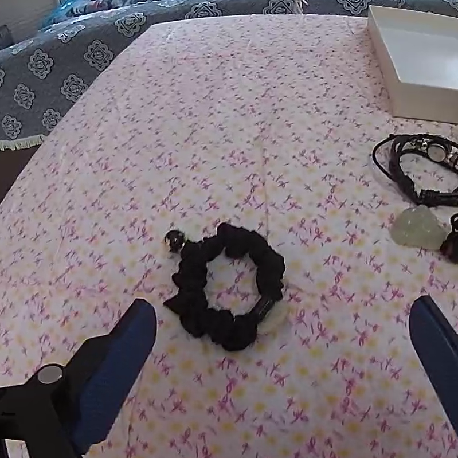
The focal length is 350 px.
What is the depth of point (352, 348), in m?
0.158
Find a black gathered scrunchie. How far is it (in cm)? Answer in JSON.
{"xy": [235, 333], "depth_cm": 15.4}
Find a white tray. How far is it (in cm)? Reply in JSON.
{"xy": [442, 66], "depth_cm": 35.1}
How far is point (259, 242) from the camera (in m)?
0.186
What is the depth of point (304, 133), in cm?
26.9
